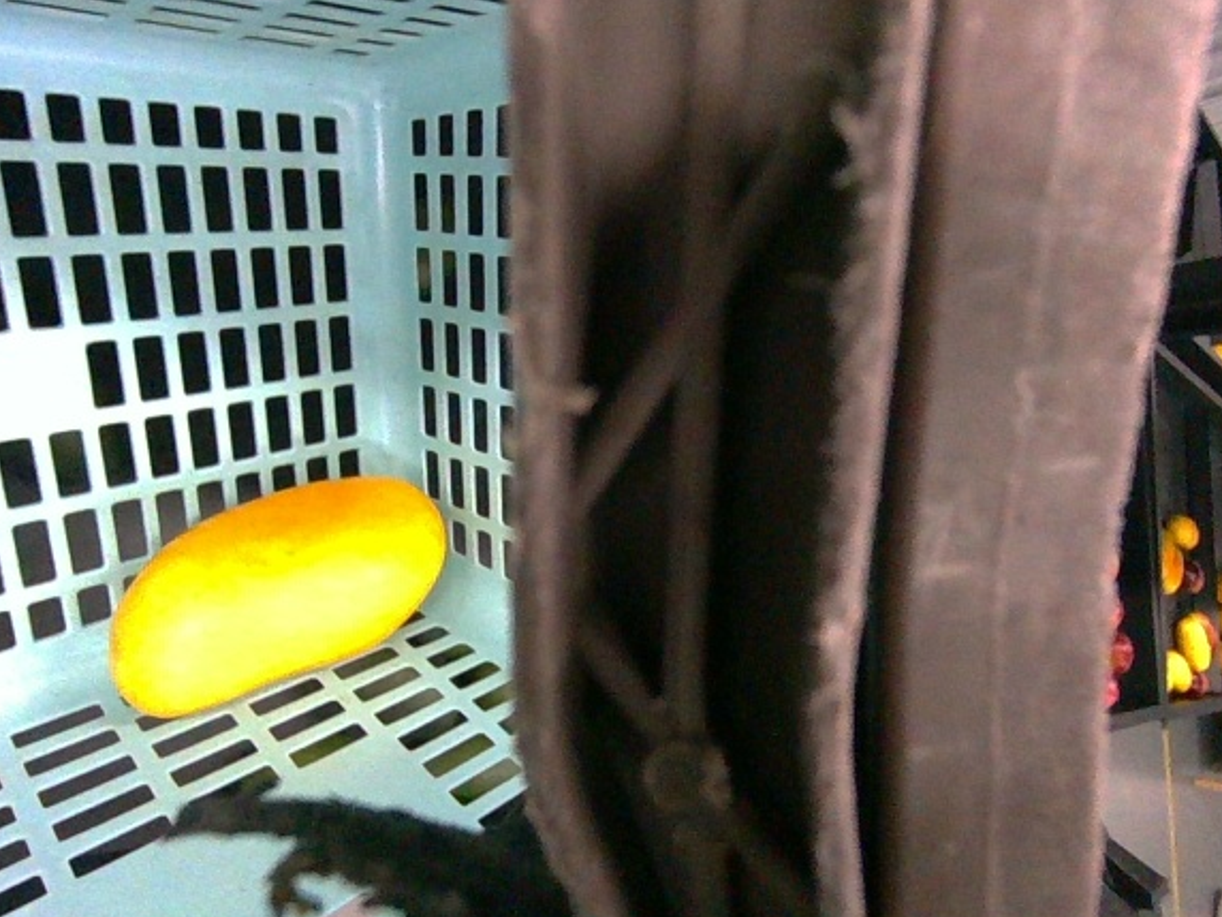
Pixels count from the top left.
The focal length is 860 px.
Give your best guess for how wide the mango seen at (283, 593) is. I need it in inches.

Around 2.5 in

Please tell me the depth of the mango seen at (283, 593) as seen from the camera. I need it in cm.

Around 28.5 cm

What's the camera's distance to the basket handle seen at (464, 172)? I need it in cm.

Around 29.2 cm

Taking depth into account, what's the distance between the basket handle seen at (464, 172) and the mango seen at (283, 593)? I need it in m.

Around 0.155 m

